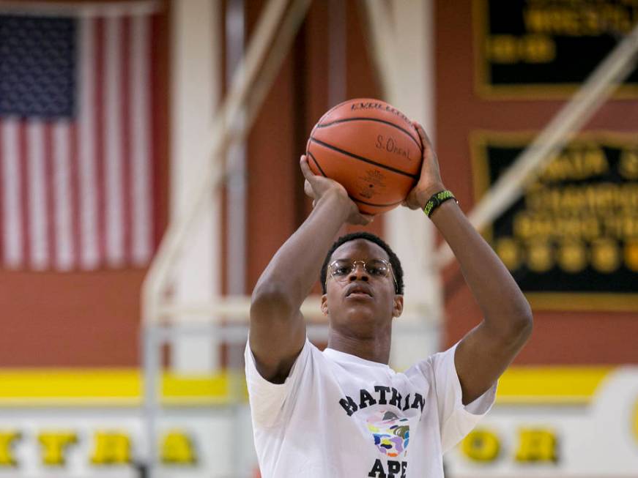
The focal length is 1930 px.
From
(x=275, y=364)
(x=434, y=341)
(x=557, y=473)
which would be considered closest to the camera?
(x=275, y=364)

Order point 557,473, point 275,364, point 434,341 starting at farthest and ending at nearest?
1. point 557,473
2. point 434,341
3. point 275,364

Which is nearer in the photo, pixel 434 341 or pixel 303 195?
pixel 434 341

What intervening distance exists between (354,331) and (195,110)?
32.6ft

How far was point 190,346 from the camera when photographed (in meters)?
14.3

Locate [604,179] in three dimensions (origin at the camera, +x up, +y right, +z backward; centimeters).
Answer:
(43, 208, -1403)

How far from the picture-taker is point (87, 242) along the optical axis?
14.5 meters

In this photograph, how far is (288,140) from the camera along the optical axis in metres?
14.5

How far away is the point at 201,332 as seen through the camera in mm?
12444

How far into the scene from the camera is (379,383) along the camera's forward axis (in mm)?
4608

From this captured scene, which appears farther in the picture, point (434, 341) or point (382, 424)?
point (434, 341)

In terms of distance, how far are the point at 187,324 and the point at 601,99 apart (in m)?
3.45

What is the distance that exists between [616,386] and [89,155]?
4270 millimetres

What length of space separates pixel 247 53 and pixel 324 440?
995 centimetres

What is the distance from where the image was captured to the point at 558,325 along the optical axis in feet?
46.2

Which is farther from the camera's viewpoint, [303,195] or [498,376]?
[303,195]

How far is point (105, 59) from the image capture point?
14.6 m

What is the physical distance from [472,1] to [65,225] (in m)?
3.49

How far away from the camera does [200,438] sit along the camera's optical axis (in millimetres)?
14281

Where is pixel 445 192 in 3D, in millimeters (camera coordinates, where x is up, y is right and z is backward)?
(117, 315, -4802)

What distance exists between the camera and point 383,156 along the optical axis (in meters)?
4.94

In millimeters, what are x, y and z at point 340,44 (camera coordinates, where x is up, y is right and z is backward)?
(1463, 165, -14515)

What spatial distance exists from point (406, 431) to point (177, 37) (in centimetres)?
1044
